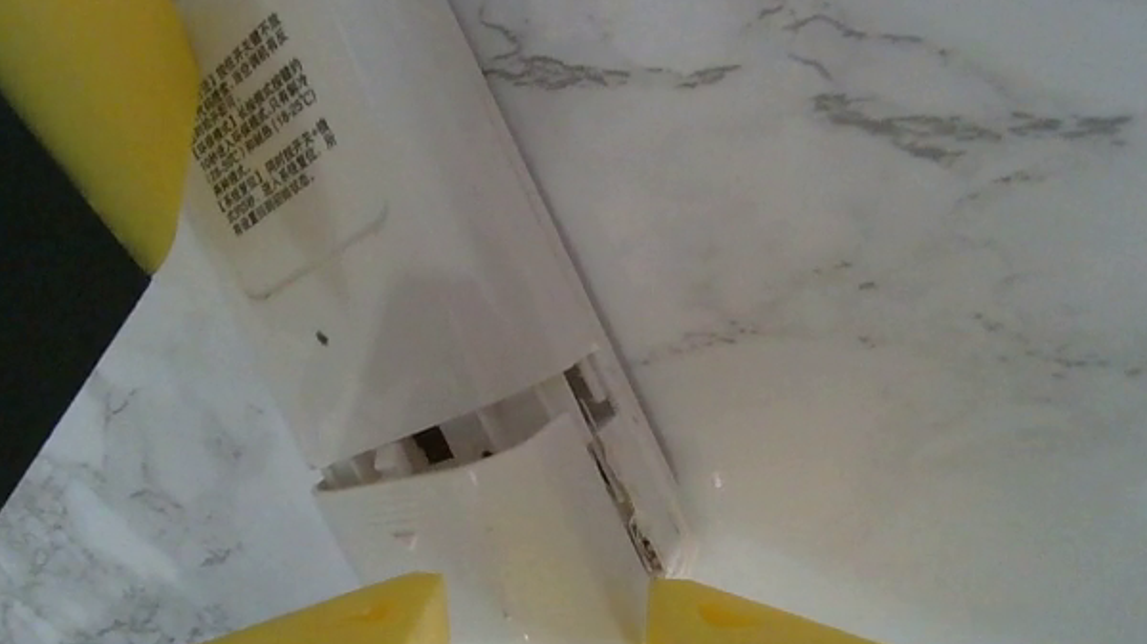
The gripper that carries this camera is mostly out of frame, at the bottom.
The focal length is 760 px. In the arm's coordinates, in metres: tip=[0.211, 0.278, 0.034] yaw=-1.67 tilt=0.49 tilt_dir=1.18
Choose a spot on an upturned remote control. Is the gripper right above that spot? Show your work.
Upturned remote control: at (371, 241)
Going straight down, the gripper lands at: (554, 605)
Gap right in the image ~ -0.027 m
Gap up in the image ~ 0.043 m
Image right, in the arm's axes = (cos(yaw), sin(yaw)) = (cos(-1.67), sin(-1.67)) = (-0.099, -0.995)
Image up, in the arm's axes = (-sin(yaw), cos(yaw)) = (0.995, -0.099)
Move = gap right * image right + gap up * image up = -0.027 * (-0.099, -0.995) + 0.043 * (0.995, -0.099) = (0.045, 0.023) m
Target = tip + move = (0.211, 0.278) + (0.045, 0.023) = (0.256, 0.301) m
Distance to move = sqrt(0.045**2 + 0.023**2) = 0.051 m
Lined up (within 0.02 m)? 0.051 >= 0.02, so no
